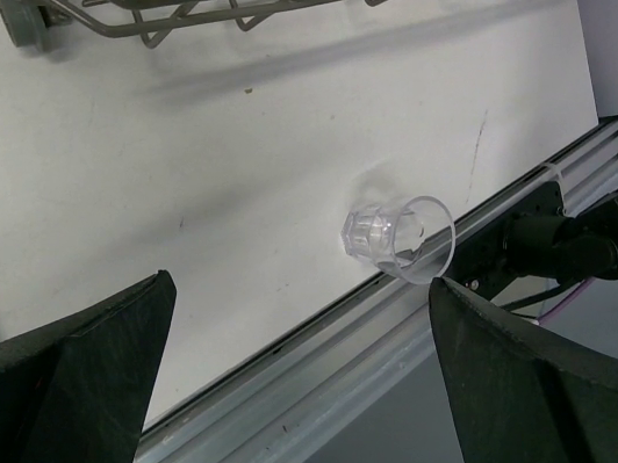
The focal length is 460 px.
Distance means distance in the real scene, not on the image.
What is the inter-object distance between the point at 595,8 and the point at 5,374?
721 mm

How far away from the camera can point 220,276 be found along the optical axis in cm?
32.1

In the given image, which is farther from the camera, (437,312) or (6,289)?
(6,289)

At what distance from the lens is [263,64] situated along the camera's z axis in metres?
0.328

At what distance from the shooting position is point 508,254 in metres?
0.463

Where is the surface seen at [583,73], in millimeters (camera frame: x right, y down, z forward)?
(343, -198, 556)

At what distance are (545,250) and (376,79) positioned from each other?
0.224 m

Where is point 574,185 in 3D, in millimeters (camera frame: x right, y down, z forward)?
(330, -58, 555)

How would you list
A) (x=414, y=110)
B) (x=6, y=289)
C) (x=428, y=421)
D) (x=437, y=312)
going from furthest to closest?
(x=428, y=421), (x=414, y=110), (x=6, y=289), (x=437, y=312)

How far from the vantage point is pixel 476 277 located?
447 mm

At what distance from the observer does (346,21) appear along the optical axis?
36.3 cm

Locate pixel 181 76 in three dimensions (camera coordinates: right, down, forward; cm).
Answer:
(-8.3, -10.2, 29.8)

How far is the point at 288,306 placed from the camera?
0.352 m

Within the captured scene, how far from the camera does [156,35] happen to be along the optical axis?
0.939 feet

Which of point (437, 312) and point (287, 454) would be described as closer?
point (437, 312)

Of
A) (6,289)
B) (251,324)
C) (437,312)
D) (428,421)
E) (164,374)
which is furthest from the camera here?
(428,421)

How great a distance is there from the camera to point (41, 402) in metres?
0.080

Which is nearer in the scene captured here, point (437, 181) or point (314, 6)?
point (314, 6)

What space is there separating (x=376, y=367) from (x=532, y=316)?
229 millimetres

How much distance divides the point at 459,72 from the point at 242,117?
23.6 cm

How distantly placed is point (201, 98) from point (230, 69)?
3.1 centimetres

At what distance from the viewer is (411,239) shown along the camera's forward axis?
0.392 metres
